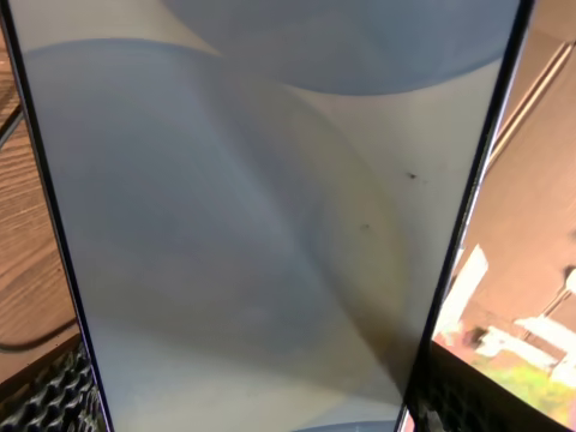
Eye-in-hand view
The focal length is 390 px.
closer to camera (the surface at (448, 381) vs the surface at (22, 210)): The surface at (448, 381)
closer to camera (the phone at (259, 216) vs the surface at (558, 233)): The phone at (259, 216)
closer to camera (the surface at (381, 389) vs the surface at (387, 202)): The surface at (387, 202)
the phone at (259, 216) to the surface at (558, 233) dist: 39 inches
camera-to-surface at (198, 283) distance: 3 inches
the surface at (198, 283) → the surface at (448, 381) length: 2 inches
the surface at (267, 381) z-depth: 3 inches
